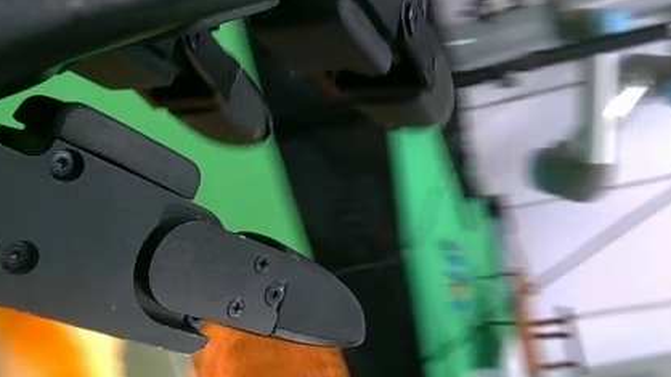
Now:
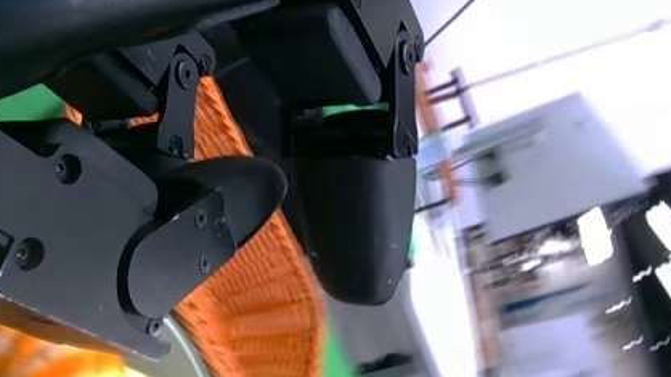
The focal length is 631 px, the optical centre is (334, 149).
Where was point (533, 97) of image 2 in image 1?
[648, 340]
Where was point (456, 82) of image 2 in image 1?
[567, 321]
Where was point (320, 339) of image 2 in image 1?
out of view
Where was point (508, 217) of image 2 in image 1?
out of view
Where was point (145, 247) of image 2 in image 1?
on the gripper
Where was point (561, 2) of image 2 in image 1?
out of view
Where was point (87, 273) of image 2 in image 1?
on the gripper
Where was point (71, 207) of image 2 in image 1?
on the gripper
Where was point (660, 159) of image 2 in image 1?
out of view
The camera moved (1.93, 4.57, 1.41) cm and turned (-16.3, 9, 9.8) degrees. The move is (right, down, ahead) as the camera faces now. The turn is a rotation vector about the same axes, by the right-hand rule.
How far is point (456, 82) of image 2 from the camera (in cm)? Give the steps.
Same point in image 1: (567, 321)
Lens distortion: small
Corrected for the turn = (567, 321) rotated by (16.3, -9, -9.8) degrees = (464, 104)
Parallax in y = 104 - 82 = 22 px
Pixels from centre = 104 - 149 = -45 px
Depth = (focal length * move down - pixels from centre * move ahead) / parallax = (631 * 4.57 - (-45) * 1.41) / 22 = (2883.67 - (-63.45)) / 22 = 2947.12 / 22 = 134.0 cm
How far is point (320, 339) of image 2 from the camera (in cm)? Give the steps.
Same point in image 1: out of view, so can't triangulate
Estimated depth ~ 53.9 cm
